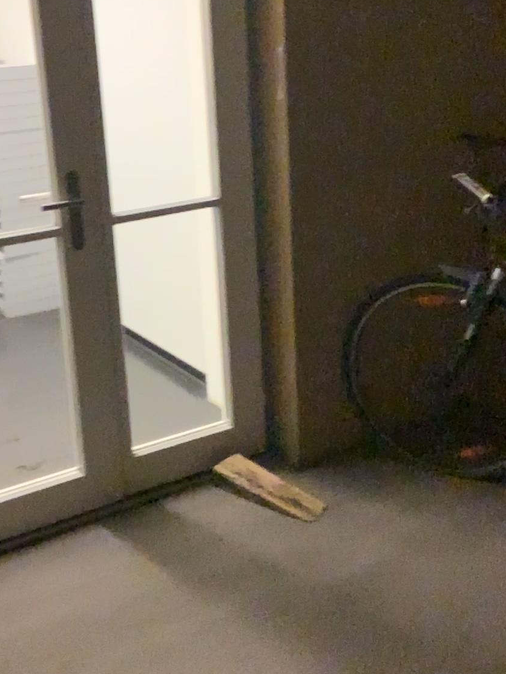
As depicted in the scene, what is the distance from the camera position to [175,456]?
3.18m

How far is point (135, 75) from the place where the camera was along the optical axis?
12.8ft

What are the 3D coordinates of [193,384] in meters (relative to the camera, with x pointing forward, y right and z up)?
(3.65, -0.22, -0.18)

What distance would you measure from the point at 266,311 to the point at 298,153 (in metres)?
0.53

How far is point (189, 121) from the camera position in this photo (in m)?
3.61

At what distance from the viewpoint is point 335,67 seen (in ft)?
9.54

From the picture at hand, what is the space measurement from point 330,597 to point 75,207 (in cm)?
127

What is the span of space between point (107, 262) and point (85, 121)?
42 cm

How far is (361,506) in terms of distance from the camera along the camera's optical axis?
3.01m

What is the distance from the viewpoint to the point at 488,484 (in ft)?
10.1

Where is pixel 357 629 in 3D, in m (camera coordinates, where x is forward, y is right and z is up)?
(2.46, 0.25, -0.71)

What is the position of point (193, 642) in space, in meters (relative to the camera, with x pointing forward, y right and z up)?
(2.44, -0.15, -0.75)

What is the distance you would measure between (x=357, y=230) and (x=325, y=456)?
2.51 ft

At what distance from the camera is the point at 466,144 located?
130 inches

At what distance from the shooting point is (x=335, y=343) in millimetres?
3225

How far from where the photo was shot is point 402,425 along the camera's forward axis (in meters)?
3.39
